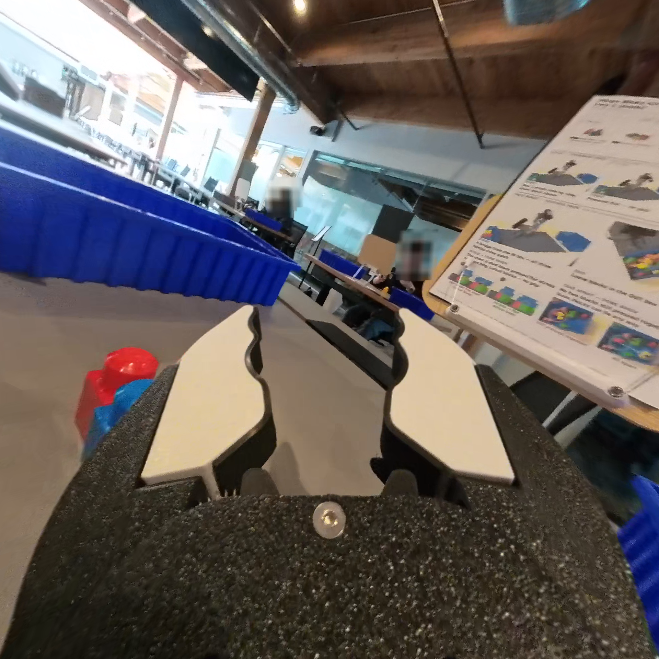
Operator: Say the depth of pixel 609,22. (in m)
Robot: about 1.95 metres
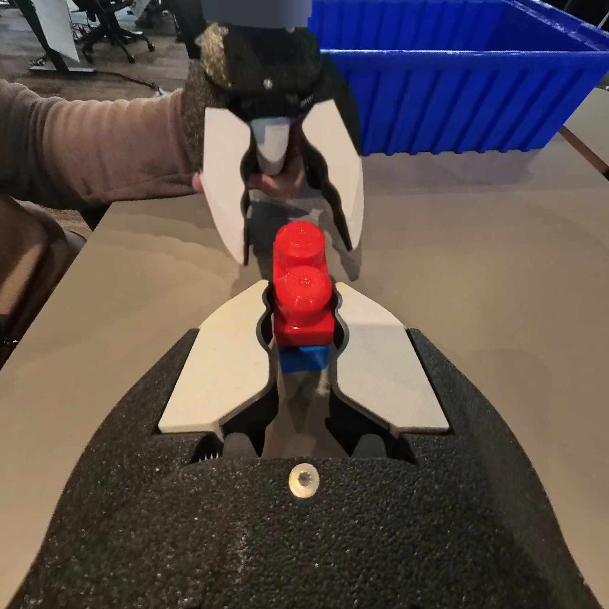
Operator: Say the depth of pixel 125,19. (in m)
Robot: about 3.05 metres
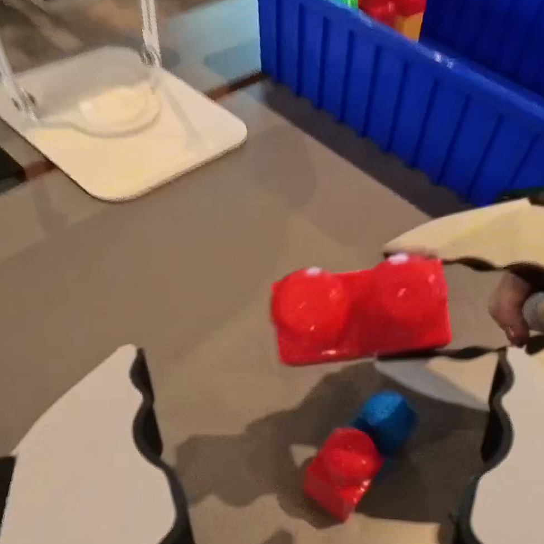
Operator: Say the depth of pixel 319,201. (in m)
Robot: about 0.43 metres
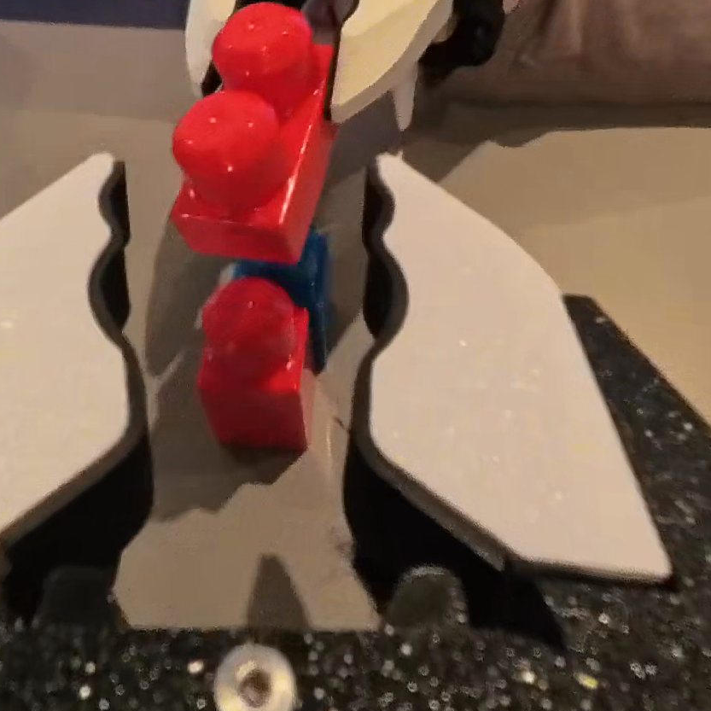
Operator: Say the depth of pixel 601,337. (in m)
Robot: about 0.09 metres
